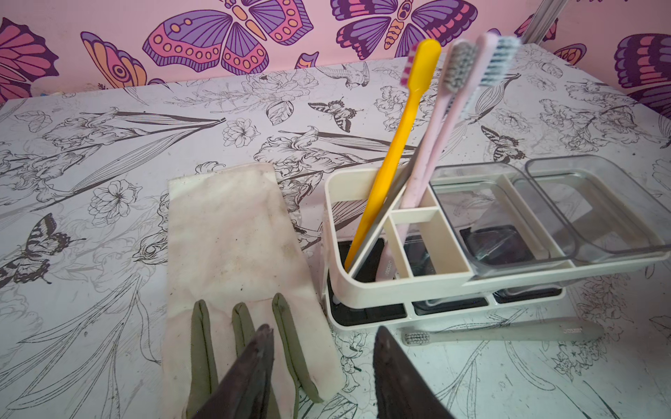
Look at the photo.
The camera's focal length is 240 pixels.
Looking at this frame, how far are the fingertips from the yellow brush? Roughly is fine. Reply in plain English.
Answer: It's 0.13 m.
